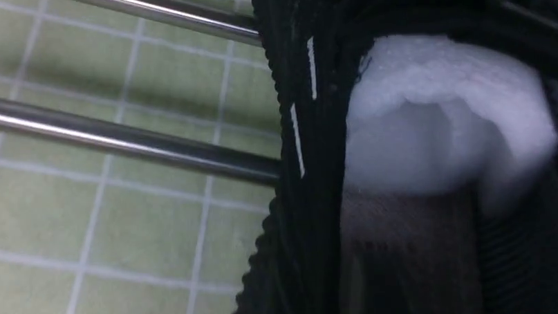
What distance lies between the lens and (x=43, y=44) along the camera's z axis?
0.990ft

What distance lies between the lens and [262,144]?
1.025ft

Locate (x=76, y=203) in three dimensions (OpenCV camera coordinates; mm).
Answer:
(-90, 21, 274)

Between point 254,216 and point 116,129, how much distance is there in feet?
0.316

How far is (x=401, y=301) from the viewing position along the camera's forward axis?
99mm

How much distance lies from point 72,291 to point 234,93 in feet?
0.414

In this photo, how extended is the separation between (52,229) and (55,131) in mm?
68

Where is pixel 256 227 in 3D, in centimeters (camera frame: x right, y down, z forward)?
(-1.1, 3.3, 29.3)

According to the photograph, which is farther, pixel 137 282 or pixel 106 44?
pixel 106 44

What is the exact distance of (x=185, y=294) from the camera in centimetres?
27.1

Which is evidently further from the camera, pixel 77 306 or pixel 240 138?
pixel 240 138

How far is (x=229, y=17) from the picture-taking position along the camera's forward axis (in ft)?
0.845

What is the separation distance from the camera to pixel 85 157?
11.17 inches

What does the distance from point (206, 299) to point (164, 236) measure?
0.034 meters

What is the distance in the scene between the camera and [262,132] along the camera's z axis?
0.316 m

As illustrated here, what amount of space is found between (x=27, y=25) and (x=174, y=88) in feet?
0.259

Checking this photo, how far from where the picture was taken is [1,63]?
0.956 feet

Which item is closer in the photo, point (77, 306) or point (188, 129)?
point (77, 306)

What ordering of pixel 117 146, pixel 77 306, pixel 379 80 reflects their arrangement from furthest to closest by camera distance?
1. pixel 77 306
2. pixel 117 146
3. pixel 379 80

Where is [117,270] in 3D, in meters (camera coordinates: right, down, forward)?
(-0.069, 0.049, 0.267)

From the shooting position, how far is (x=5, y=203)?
265mm

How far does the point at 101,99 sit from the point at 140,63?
0.028 meters

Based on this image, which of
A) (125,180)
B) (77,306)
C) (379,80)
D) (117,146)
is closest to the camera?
(379,80)
